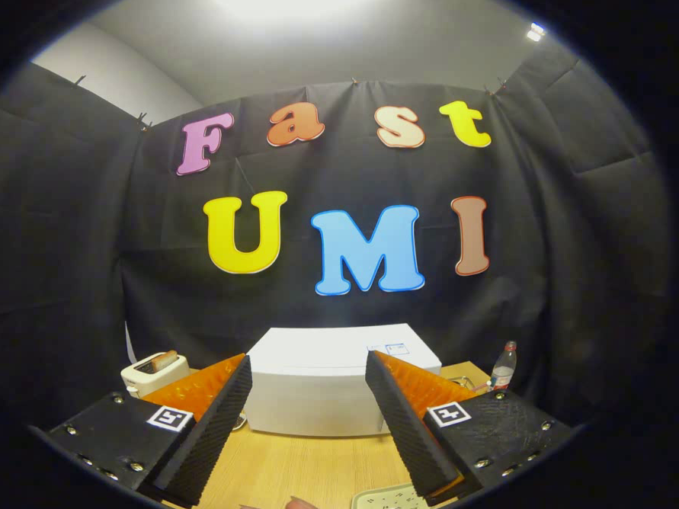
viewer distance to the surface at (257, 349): 492 mm
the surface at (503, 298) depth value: 732 mm
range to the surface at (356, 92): 811 mm
